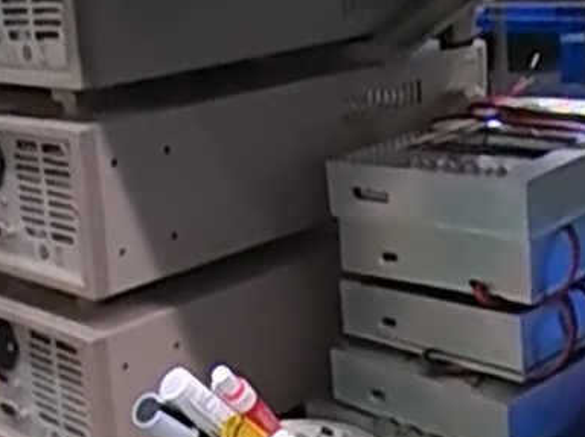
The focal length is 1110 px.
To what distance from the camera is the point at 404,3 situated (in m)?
0.705

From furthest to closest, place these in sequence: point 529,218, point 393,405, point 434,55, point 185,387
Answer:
point 434,55
point 393,405
point 529,218
point 185,387

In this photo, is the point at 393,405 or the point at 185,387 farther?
the point at 393,405

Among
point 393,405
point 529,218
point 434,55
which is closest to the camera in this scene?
point 529,218

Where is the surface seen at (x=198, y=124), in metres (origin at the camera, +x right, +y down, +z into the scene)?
(-0.050, -0.051, 0.596)

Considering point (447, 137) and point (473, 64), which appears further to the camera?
point (473, 64)

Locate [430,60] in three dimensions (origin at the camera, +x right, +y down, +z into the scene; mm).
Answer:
(91, -105, 738)

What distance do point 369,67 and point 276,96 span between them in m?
0.082

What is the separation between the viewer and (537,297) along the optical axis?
22.62 inches

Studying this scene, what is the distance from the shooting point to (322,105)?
667mm

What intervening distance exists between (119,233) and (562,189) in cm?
22.6

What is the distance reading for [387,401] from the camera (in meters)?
0.626

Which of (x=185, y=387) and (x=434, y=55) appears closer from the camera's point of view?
(x=185, y=387)

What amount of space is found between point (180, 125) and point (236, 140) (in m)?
0.041

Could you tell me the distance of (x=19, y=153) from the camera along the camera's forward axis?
1.946 ft

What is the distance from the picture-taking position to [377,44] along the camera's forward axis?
2.260 feet

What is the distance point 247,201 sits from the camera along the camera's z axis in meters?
0.641

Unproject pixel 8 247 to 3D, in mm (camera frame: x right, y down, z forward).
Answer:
(-160, 17, 622)

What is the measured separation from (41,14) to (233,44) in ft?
0.362

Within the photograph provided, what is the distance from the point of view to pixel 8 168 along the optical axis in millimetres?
598

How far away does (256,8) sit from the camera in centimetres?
62.1

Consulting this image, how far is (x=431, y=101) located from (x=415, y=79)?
0.023m

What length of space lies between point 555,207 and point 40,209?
270mm
